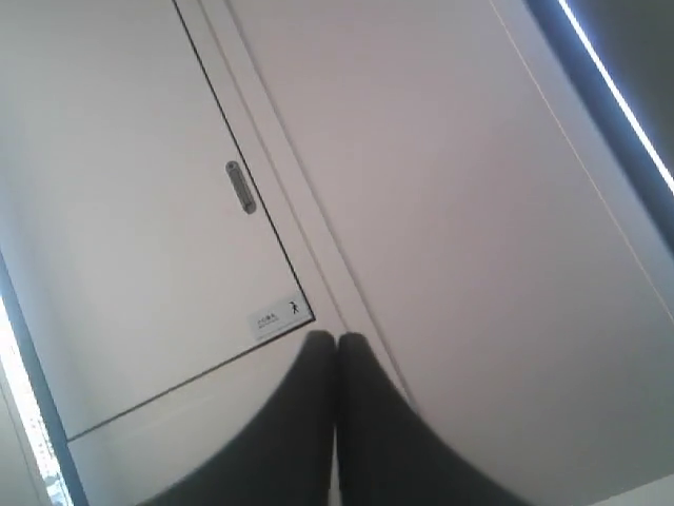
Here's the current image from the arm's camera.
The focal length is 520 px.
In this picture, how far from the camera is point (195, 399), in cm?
About 102.0 cm from the camera.
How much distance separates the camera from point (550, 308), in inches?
Approximately 37.6 in.
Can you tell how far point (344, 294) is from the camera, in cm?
Looks like 100.7 cm.
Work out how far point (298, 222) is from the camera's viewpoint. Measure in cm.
102.6 cm, roughly.
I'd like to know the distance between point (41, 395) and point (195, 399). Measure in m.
0.297 m
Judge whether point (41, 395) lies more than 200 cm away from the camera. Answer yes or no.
no
